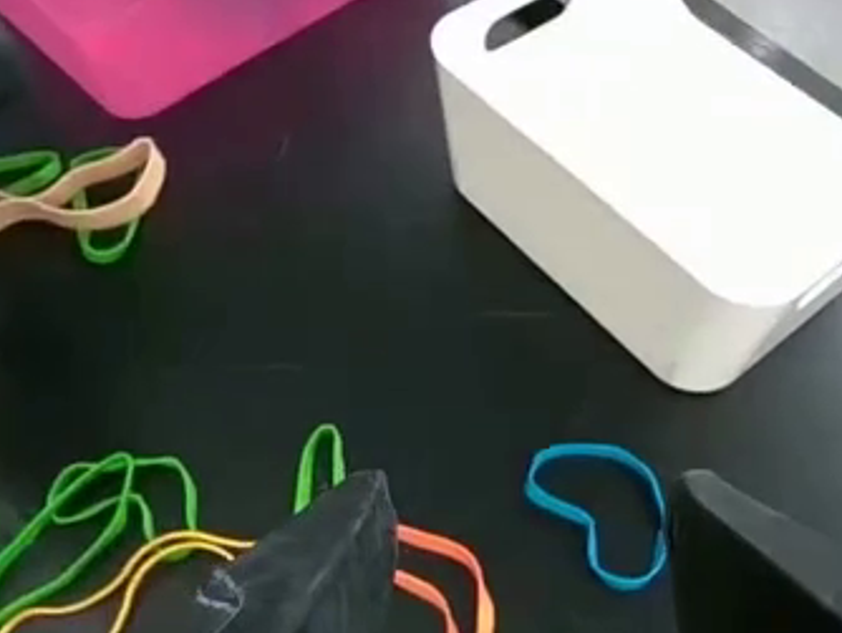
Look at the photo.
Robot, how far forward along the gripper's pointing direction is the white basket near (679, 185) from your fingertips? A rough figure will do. Around 31 cm
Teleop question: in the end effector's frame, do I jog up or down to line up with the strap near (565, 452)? Down
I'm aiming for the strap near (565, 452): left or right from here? Right
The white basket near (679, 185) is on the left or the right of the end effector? Right
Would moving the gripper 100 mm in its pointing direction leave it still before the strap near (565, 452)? Yes
